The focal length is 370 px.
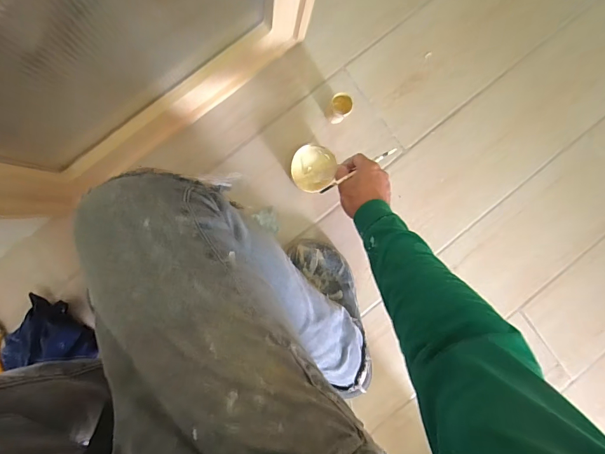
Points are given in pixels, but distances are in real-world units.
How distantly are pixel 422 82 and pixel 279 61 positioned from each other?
0.274 m

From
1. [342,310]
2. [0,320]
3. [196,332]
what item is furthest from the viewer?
[0,320]

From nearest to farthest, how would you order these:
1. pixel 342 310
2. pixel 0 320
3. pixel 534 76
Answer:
pixel 342 310 → pixel 0 320 → pixel 534 76

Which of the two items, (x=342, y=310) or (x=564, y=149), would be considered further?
(x=564, y=149)

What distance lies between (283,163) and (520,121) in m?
0.471

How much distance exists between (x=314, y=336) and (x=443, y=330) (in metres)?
0.177

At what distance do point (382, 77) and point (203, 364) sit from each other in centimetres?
60.2

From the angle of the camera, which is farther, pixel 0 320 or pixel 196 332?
pixel 0 320

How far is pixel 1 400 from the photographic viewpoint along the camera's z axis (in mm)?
369

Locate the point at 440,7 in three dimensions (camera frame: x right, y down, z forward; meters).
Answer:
(0.262, -0.417, 0.708)

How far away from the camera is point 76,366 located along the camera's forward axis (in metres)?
0.468

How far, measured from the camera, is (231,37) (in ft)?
1.869

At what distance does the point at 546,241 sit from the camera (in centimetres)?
75.4

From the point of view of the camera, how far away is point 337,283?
2.175ft

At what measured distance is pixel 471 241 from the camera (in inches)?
29.14

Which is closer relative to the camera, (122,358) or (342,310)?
(122,358)

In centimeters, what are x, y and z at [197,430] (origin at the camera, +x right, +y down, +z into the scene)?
(-9.5, 18.4, 33.1)

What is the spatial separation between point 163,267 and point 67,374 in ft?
0.829

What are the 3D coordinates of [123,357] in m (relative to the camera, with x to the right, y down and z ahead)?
(-0.168, 0.122, 0.343)

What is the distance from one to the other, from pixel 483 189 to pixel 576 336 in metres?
0.352

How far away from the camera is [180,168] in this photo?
25.72 inches

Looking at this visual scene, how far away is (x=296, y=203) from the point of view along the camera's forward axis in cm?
69.8

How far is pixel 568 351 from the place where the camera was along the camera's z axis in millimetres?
755
